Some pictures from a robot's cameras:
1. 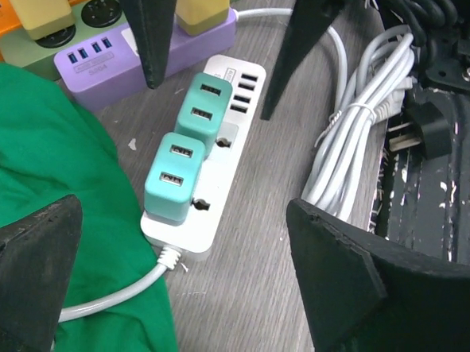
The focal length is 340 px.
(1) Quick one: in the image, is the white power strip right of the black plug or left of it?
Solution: Left
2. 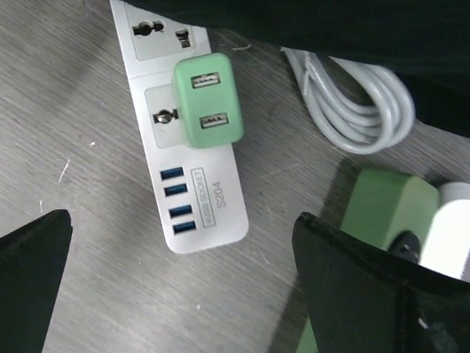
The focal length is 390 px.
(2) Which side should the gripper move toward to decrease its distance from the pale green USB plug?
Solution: Right
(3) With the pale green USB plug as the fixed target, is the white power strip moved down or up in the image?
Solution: Up
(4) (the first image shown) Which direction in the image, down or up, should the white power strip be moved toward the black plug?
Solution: Up
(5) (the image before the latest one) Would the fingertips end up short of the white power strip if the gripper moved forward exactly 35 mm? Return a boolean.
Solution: False
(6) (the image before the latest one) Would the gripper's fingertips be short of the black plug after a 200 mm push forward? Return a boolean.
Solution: False
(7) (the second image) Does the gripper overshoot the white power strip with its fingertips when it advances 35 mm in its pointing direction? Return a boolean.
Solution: False
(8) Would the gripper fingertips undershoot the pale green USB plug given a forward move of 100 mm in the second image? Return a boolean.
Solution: False
